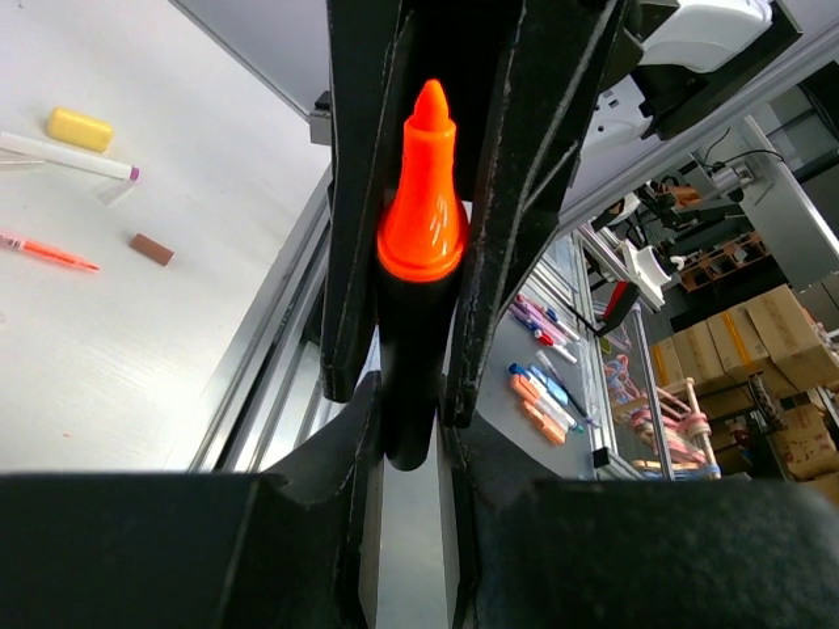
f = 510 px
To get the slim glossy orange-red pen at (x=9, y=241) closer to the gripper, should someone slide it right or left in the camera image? right
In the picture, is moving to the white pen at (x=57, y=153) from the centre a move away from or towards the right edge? away from
